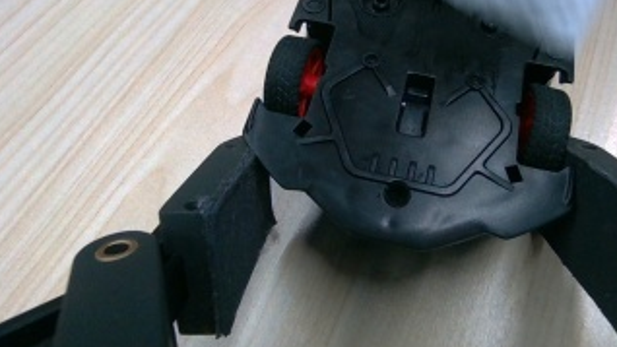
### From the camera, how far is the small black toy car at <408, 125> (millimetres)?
I'd say 83 mm.

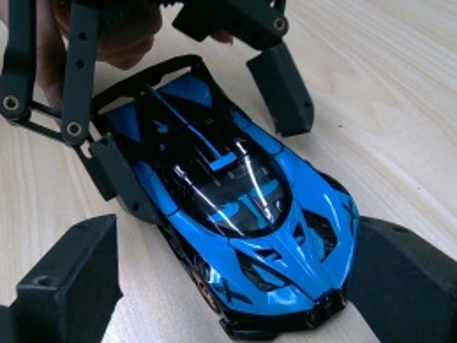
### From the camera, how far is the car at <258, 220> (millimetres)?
I'd say 146 mm.

